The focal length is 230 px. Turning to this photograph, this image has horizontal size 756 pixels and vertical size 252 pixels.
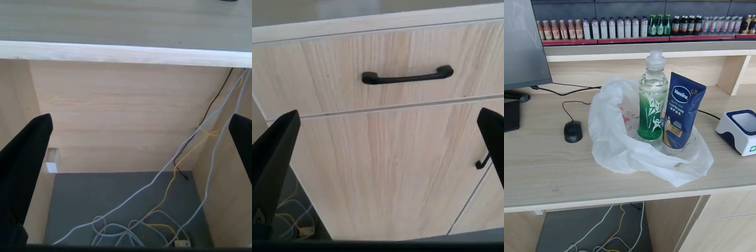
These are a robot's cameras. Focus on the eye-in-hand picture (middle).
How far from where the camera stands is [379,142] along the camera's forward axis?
0.476 meters

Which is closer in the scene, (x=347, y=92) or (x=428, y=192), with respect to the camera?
(x=347, y=92)

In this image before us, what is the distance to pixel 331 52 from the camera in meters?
0.317

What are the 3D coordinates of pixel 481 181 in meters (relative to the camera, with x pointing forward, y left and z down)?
(0.674, -0.301, 0.162)

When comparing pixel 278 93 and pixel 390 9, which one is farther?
pixel 278 93

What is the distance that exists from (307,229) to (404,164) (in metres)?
0.737

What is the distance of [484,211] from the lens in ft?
2.800

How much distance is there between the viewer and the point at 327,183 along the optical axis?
54.3 cm

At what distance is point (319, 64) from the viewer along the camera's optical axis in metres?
0.329

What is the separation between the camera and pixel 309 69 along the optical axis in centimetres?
33.3

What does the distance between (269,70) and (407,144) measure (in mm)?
302

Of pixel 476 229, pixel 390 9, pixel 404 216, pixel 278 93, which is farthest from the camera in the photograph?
pixel 476 229

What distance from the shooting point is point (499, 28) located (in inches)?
12.95

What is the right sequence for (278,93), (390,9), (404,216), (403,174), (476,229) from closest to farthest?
(390,9) < (278,93) < (403,174) < (404,216) < (476,229)

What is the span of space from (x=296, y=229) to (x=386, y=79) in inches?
38.38

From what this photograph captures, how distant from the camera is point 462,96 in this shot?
432mm

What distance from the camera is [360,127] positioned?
1.426 feet

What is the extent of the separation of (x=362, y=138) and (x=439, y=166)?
0.793 ft

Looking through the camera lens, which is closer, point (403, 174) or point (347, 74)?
point (347, 74)

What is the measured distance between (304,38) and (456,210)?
77.9cm

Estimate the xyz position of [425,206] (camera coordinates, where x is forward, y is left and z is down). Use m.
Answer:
(0.748, -0.154, 0.263)

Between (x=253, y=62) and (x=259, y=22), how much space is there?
5.8cm

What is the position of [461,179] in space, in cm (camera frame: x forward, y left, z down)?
(66.2, -23.8, 15.4)
